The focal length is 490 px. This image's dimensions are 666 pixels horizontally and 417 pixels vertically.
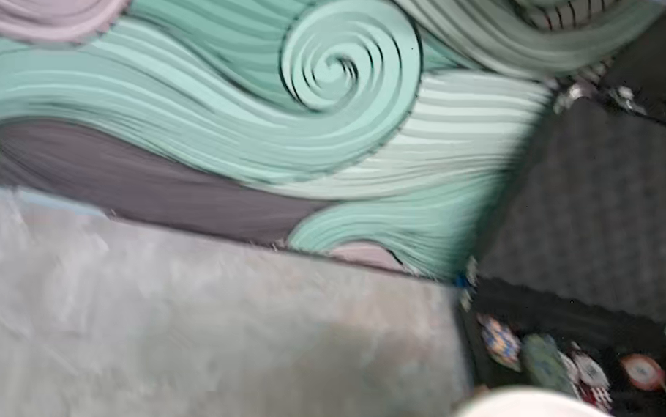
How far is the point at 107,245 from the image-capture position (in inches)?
19.12

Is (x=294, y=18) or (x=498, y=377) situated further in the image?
(x=498, y=377)

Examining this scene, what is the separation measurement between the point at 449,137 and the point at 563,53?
0.385 feet

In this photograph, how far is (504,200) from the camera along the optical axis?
0.57 metres

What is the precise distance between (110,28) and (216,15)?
0.09 meters

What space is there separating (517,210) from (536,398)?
288 millimetres

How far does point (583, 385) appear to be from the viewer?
0.56m

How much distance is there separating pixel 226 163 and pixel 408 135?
0.19 m

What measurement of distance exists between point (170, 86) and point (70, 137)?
113 mm

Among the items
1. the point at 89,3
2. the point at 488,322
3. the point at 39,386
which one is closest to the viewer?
the point at 39,386

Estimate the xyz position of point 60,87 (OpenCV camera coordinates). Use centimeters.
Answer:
(-25.0, -10.1, 44.9)

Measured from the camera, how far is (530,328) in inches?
23.23

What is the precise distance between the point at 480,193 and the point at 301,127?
8.41 inches

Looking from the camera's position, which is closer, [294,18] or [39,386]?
[39,386]

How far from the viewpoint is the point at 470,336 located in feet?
1.81

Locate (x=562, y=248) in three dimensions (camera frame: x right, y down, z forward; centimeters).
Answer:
(25.9, 4.9, 59.7)

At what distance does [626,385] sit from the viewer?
58.7cm

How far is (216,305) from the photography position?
0.48m

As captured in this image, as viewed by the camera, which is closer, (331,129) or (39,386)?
(39,386)

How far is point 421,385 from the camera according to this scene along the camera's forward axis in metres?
0.50

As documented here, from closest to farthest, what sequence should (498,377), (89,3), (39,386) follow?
1. (39,386)
2. (89,3)
3. (498,377)

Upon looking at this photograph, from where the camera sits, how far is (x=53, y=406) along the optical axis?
1.115ft

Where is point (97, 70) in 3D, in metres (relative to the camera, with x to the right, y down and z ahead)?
(-0.214, -0.113, 0.450)
